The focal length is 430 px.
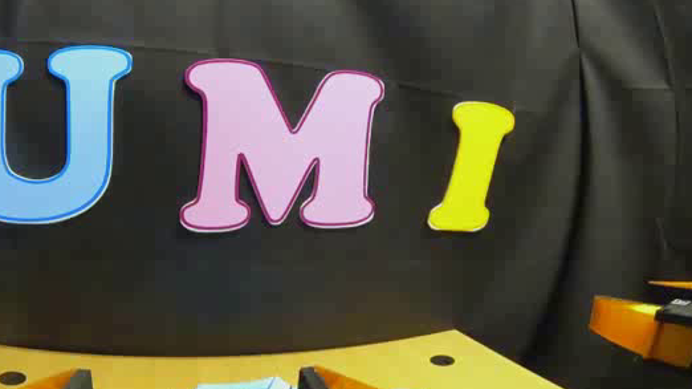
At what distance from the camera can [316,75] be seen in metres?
0.683

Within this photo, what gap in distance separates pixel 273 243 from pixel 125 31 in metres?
0.464

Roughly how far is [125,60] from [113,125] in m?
0.116

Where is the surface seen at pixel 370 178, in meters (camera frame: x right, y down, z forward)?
(0.045, -0.032, 0.766)

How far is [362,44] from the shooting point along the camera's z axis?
716mm

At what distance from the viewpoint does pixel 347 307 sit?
80.4 cm

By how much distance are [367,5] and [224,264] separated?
1.909ft

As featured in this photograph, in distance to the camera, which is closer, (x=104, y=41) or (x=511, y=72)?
(x=104, y=41)

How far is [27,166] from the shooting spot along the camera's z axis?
496mm

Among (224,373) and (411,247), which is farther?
(411,247)

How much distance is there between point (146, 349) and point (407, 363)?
0.515 m

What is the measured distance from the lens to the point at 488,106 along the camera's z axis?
85.8cm

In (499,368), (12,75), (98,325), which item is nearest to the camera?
(12,75)

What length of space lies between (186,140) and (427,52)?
19.44 inches

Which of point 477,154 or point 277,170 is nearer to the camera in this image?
point 277,170

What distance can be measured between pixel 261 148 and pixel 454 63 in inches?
17.51

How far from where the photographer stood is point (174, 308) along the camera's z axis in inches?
26.51

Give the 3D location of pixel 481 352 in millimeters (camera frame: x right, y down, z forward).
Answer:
(333, 386, 869)

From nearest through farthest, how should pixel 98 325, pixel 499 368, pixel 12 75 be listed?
1. pixel 12 75
2. pixel 98 325
3. pixel 499 368

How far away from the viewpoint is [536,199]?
3.133ft

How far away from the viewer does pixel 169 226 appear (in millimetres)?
629

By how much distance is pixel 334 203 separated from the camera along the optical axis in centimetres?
73.5

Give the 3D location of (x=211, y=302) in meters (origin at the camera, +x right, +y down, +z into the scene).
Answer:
(-0.226, 0.217, 0.696)
